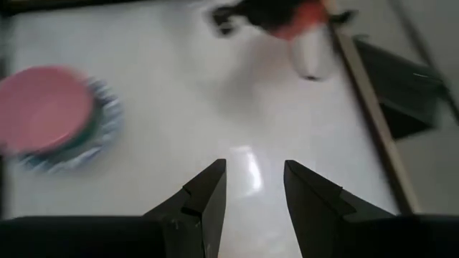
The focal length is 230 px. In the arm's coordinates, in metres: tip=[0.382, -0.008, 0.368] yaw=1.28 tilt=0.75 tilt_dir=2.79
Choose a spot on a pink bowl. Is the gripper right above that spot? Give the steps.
Pink bowl: at (46, 103)
Spot straight below the gripper: (226, 211)
Gap right in the picture ≈ -0.290 m
Gap up in the picture ≈ 0.150 m
Picture right, in the arm's axes = (cos(yaw), sin(yaw)) = (cos(1.28), sin(1.28)) = (0.287, 0.958)
Picture up, in the arm's axes = (-sin(yaw), cos(yaw)) = (-0.958, 0.287)
Move = gap right × picture right + gap up × picture up = -0.290 × (0.287, 0.958) + 0.150 × (-0.958, 0.287) = (-0.227, -0.235) m
Target = tip + move = (0.382, -0.008) + (-0.227, -0.235) = (0.155, -0.243) m
Length of the move = √((-0.227)² + (-0.235)²) = 0.327 m
Lined up (within 0.02 m)? 0.327 ≥ 0.02, so no
